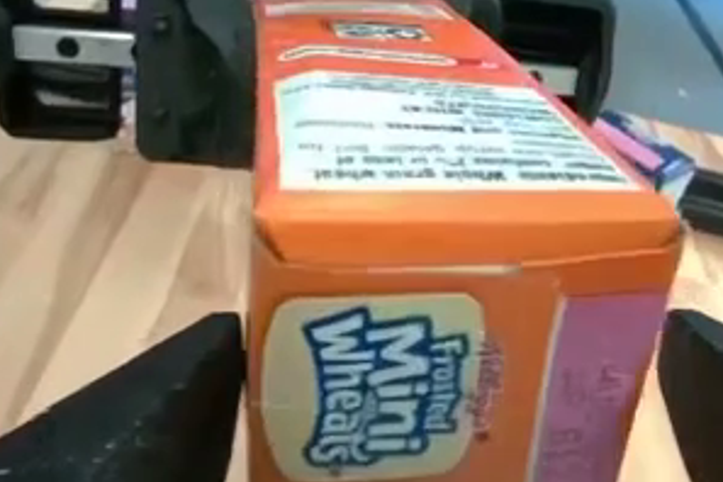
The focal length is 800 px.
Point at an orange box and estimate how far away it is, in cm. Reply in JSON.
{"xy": [468, 247], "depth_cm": 8.2}
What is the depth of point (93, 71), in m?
0.235
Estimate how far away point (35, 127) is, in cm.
24.0
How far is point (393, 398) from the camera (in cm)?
8.9
